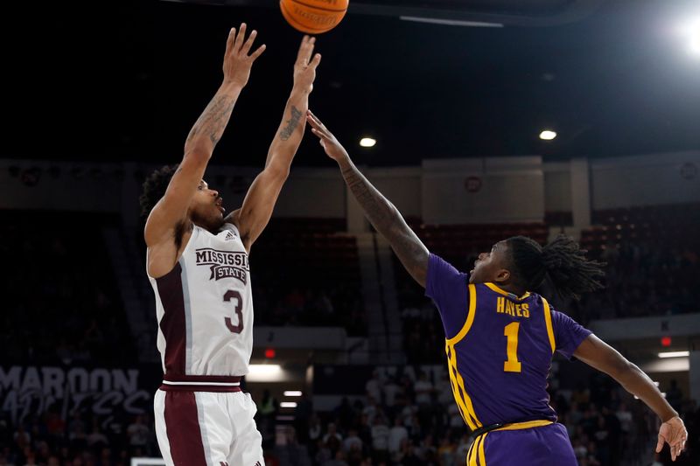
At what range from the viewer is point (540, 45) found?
736 inches

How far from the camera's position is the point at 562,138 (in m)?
25.0

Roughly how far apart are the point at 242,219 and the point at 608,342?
1804 centimetres

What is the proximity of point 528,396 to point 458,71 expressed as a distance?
16108mm

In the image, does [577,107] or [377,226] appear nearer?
[377,226]

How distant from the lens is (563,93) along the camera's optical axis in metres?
21.8

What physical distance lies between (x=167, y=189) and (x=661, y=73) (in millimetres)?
17740

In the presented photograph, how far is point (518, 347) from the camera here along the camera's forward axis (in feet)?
15.3

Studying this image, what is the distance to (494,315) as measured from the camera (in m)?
4.66

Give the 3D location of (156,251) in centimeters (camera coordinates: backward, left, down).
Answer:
(-471, 96, 9)

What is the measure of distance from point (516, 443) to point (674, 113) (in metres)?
20.2

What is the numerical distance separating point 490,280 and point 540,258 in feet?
0.91

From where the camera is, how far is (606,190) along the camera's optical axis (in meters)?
26.4

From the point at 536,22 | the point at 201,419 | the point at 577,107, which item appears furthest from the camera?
the point at 577,107

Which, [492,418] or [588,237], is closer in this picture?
[492,418]

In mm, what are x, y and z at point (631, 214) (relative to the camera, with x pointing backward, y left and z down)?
(-25781, -7587, -496)

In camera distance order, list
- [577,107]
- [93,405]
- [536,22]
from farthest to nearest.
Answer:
[577,107], [93,405], [536,22]

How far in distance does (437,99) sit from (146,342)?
876cm

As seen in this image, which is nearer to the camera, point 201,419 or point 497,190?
point 201,419

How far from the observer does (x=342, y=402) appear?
19250 millimetres

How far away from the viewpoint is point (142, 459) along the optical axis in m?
15.0

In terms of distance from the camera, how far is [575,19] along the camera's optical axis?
15922mm

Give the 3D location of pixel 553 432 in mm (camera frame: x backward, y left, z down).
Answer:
(-4574, -973, 955)
